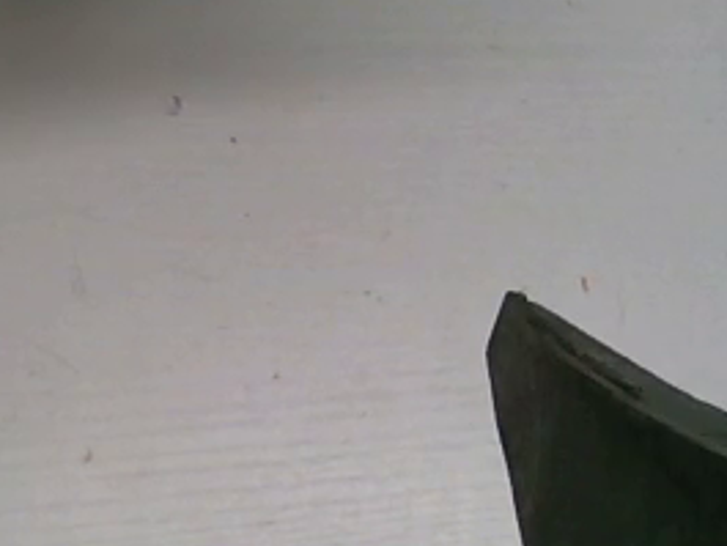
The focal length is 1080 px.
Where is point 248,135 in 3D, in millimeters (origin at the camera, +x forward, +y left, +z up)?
(223, 24, 29)

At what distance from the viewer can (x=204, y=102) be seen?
21.9 cm

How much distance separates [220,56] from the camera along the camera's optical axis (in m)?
0.218

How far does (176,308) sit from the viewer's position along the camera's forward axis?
22.7 centimetres

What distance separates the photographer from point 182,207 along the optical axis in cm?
22.2

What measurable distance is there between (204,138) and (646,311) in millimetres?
109

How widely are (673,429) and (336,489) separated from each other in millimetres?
158

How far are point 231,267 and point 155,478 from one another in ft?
0.162

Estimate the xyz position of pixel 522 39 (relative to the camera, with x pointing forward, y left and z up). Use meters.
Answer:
(0.236, -0.033, 0.050)

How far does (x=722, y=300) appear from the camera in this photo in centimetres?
26.5

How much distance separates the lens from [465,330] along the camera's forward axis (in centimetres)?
24.8

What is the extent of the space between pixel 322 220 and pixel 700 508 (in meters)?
0.148

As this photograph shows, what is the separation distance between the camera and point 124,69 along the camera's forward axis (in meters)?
0.212

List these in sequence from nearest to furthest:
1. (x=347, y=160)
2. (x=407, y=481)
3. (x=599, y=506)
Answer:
(x=599, y=506) → (x=347, y=160) → (x=407, y=481)

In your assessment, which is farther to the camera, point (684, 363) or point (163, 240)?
point (684, 363)

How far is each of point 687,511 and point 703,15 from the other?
179 millimetres

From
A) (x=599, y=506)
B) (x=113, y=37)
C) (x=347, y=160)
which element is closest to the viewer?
(x=599, y=506)

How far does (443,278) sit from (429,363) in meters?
0.019

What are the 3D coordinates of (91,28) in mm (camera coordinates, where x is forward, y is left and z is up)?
(208, 55, 49)

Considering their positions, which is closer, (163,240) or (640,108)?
(163,240)

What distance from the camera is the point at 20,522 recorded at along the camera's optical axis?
0.748 feet

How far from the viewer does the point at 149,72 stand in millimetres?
214

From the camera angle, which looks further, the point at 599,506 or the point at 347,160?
the point at 347,160
